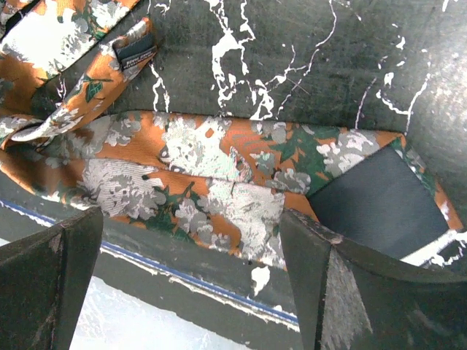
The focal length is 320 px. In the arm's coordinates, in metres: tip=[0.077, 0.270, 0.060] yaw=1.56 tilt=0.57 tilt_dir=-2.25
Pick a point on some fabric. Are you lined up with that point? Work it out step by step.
Fabric: pixel (193, 176)
Going straight down, the gripper lands at: (215, 185)
Error right in the image ≈ -0.014 m
Error up in the image ≈ 0.001 m
Image right, in the arm's axes = (cos(yaw), sin(yaw)) = (cos(1.56), sin(1.56)) = (0.011, 1.000)
Image up, in the arm's axes = (-sin(yaw), cos(yaw)) = (-1.000, 0.011)
Move = error right × image right + error up × image up = -0.014 × (0.011, 1.000) + 0.001 × (-1.000, 0.011) = (-0.001, -0.014) m
Goal = tip + move = (0.077, 0.270) + (-0.001, -0.014) = (0.076, 0.256) m
Length of the move = √((-0.001)² + (-0.014)²) = 0.014 m
Lined up (within 0.02 m)? 0.014 < 0.02, so yes
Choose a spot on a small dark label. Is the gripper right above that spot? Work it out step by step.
Small dark label: pixel (140, 57)
Going straight down, the gripper lands at: (215, 185)
Error right in the image ≈ -0.043 m
Error up in the image ≈ 0.063 m
Image right, in the arm's axes = (cos(yaw), sin(yaw)) = (cos(1.56), sin(1.56)) = (0.011, 1.000)
Image up, in the arm's axes = (-sin(yaw), cos(yaw)) = (-1.000, 0.011)
Move = error right × image right + error up × image up = -0.043 × (0.011, 1.000) + 0.063 × (-1.000, 0.011) = (-0.063, -0.042) m
Goal = tip + move = (0.077, 0.270) + (-0.063, -0.042) = (0.014, 0.228) m
Length of the move = √((-0.063)² + (-0.042)²) = 0.076 m
Lined up (within 0.02 m)? 0.076 ≥ 0.02, so no
